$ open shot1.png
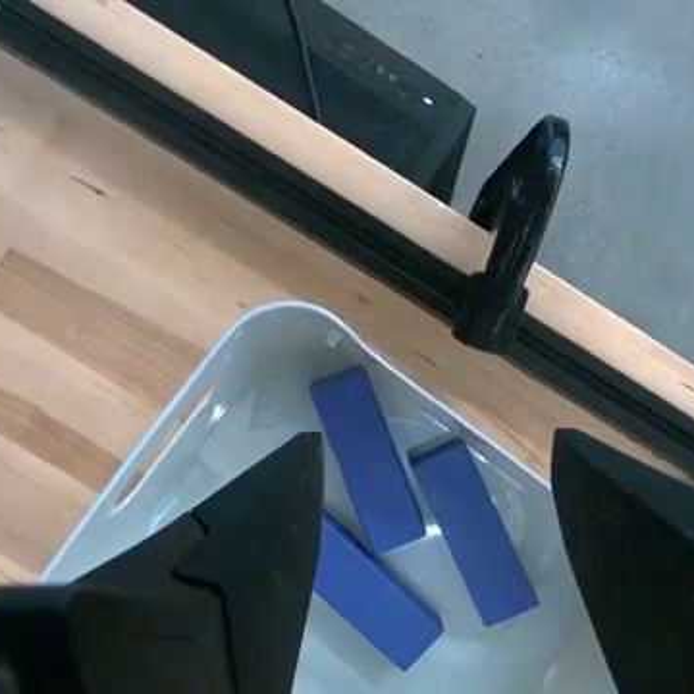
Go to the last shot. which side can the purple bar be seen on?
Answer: right
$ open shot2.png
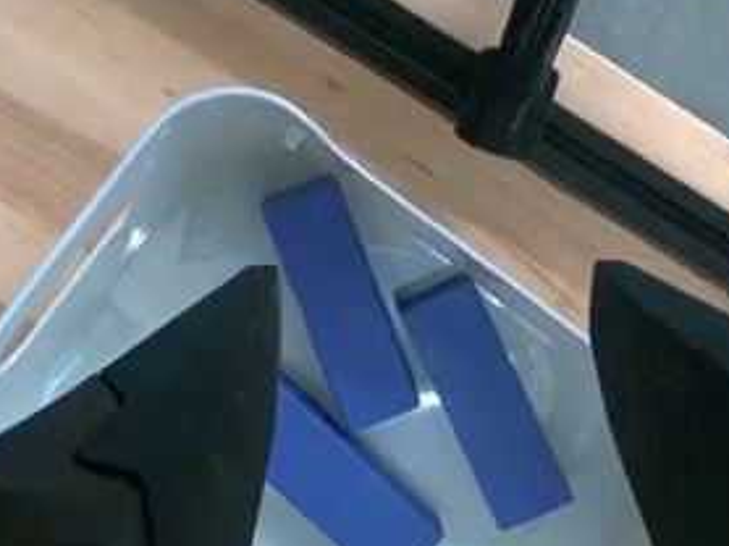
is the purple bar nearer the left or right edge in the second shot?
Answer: right
